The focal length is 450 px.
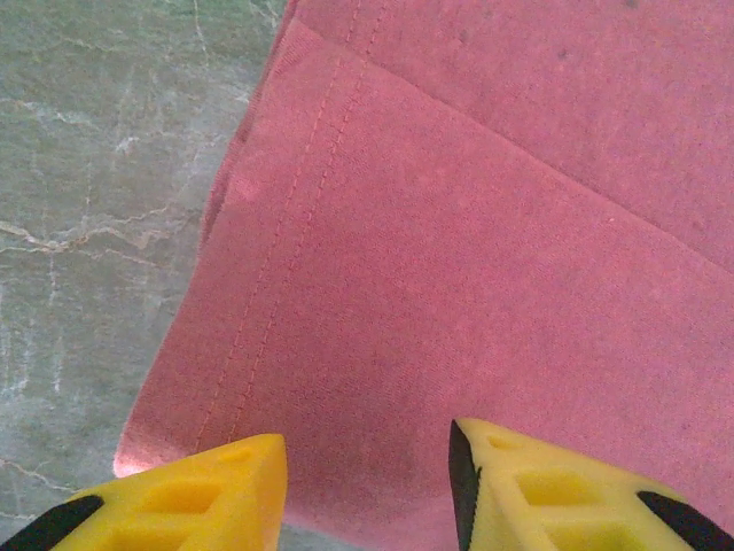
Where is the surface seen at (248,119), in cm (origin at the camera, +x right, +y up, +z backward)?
(-2.8, 3.9, -11.3)

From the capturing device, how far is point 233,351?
0.371 ft

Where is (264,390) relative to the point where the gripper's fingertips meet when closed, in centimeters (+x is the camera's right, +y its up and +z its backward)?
(-2.6, 0.6, -2.2)

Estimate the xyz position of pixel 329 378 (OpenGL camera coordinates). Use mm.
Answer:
(-8, -27, -120)

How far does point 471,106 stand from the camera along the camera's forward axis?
12.3 centimetres

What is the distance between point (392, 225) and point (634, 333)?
3.13 inches

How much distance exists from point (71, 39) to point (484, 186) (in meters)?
0.112

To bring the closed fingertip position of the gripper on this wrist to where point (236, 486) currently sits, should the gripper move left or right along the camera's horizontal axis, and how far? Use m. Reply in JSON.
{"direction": "left", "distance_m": 0.020}

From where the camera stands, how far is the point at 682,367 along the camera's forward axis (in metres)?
0.135

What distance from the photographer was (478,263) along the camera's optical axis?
0.414ft

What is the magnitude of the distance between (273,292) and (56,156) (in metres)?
0.064

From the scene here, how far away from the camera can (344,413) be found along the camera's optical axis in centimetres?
12.1

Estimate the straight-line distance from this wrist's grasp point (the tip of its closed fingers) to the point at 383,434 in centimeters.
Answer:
3.2

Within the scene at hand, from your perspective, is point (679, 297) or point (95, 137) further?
point (679, 297)

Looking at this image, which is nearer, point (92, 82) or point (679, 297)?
point (92, 82)

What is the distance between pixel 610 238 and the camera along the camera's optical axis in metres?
0.130

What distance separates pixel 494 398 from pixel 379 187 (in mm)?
69

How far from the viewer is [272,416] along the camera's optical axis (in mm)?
116

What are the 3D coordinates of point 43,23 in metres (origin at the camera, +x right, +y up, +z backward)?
(-0.078, 0.062, -0.110)

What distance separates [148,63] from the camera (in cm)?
11.3

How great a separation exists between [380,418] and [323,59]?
9.6cm

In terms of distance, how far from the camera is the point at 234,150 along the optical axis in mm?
113

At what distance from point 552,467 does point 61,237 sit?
0.399ft

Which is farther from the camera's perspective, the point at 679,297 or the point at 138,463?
the point at 679,297

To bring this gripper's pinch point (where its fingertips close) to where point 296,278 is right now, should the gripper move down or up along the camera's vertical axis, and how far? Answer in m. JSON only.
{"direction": "up", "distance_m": 0.034}
